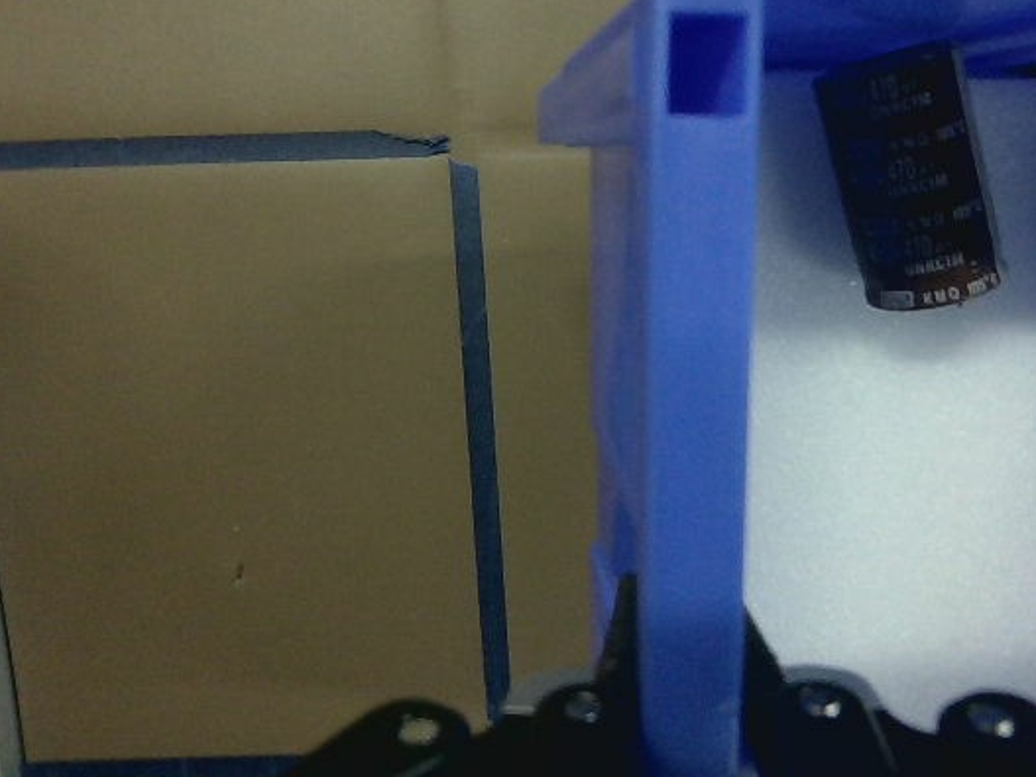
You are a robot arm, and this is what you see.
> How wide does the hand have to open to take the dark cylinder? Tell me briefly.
In reality, the dark cylinder is 1.3 inches wide.
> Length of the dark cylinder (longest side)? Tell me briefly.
The estimated length of the dark cylinder is 2.4 inches.
